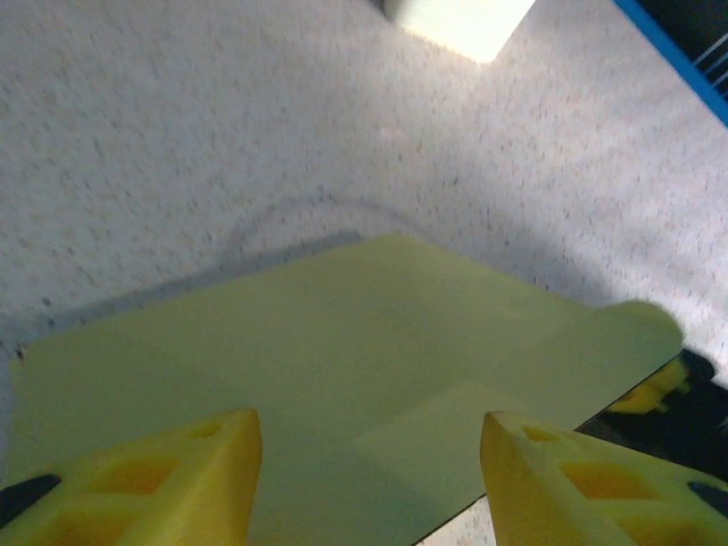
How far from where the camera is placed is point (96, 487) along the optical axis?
6.2 centimetres

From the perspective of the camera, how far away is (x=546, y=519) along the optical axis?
6.1cm

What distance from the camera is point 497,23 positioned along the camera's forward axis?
0.385m

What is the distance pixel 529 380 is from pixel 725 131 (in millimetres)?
545

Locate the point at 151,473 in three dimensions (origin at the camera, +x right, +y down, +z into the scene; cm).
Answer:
(-3.4, 3.3, 7.1)

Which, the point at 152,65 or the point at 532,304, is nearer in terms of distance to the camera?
the point at 532,304

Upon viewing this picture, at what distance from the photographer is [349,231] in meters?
0.295

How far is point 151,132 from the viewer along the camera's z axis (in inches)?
11.07

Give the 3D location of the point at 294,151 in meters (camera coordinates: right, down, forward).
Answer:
(-0.049, -0.084, 0.308)

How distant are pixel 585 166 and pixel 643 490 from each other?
0.396 metres

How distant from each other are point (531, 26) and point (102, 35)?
41.2cm

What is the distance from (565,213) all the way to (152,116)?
1.049 ft

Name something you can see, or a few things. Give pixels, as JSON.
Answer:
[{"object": "box", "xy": [342, 354]}]

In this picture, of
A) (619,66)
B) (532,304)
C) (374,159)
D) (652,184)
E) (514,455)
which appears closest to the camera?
(514,455)

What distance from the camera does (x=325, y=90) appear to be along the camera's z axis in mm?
341

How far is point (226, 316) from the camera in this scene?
223mm

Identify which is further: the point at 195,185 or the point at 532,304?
the point at 195,185

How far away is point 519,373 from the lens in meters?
0.151
